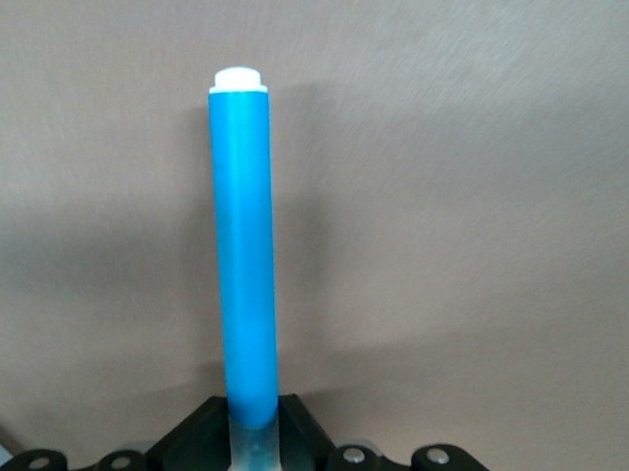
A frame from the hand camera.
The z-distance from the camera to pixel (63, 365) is 16.6 centimeters.
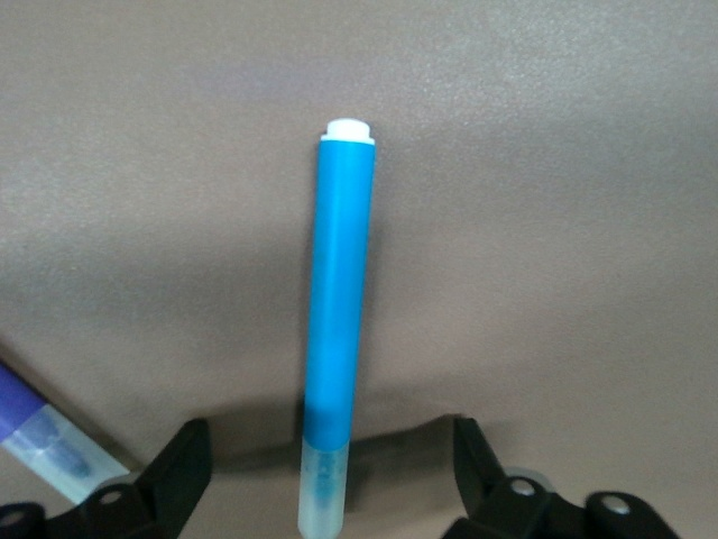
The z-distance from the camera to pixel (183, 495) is 12.7 centimeters.
